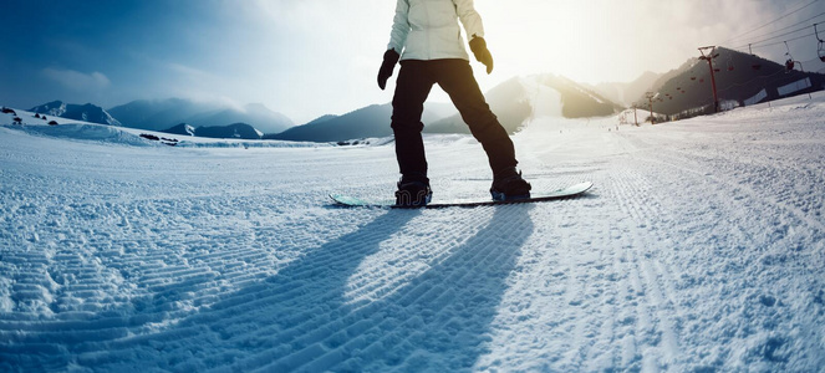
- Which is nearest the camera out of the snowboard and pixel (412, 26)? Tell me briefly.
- The snowboard is nearer the lens.
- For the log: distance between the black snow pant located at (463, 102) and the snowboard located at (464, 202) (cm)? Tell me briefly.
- About 63 centimeters apart.
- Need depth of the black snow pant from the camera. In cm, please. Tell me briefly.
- Maybe 251 centimeters.
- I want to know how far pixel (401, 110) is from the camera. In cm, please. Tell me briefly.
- The depth is 250 centimeters.
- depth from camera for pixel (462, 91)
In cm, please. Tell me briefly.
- Around 251 centimeters.
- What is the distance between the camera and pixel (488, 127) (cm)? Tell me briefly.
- Close to 246 centimeters.
